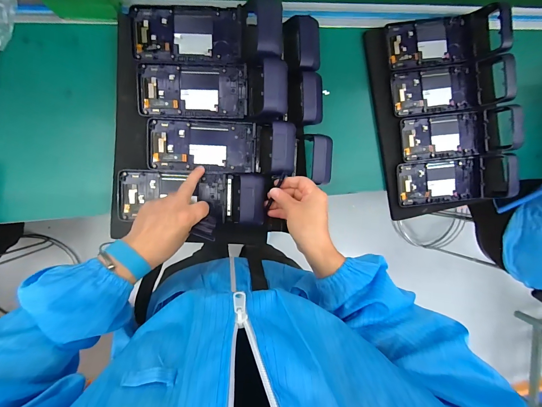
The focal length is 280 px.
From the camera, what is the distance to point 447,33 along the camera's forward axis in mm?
512

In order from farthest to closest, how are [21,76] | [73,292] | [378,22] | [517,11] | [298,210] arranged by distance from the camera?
1. [517,11]
2. [378,22]
3. [21,76]
4. [298,210]
5. [73,292]

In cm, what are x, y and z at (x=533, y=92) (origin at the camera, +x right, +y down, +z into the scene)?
(53.6, -22.6, 56.7)

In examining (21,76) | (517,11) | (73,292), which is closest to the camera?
(73,292)

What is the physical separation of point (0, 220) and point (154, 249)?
0.298m

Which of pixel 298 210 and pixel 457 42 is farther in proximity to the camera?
pixel 457 42

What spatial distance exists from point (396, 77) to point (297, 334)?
1.598 feet

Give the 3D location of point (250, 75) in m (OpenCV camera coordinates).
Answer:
(-0.033, -0.203, 0.442)

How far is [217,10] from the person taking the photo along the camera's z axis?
16.63 inches

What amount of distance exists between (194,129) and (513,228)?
2.839 ft

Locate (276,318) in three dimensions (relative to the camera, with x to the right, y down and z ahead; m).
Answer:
(0.005, 0.090, 0.217)

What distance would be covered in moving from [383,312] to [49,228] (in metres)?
1.286

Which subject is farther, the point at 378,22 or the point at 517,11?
the point at 517,11

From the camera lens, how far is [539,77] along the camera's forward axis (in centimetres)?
56.6

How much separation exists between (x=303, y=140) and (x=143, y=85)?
10.56 inches

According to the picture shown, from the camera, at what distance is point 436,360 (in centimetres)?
27.3

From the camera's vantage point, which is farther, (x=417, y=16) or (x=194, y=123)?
(x=417, y=16)

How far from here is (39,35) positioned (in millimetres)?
428

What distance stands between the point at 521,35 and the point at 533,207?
1.376 feet

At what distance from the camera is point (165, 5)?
1.372 ft

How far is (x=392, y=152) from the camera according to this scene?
1.682 ft

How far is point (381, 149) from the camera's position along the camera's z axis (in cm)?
51.5

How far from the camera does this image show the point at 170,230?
355 mm
